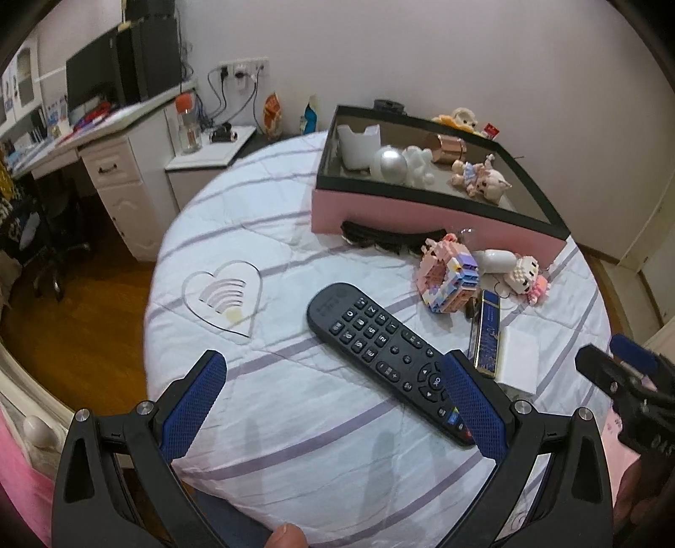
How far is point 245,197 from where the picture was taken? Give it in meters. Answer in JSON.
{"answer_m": 0.252}

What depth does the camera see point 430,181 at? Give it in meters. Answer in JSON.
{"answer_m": 0.258}

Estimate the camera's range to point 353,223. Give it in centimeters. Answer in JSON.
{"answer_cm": 21.4}

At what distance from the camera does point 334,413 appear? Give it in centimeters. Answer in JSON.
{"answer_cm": 13.7}

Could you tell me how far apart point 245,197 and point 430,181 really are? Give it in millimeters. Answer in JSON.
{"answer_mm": 199}

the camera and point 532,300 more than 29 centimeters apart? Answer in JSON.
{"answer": false}

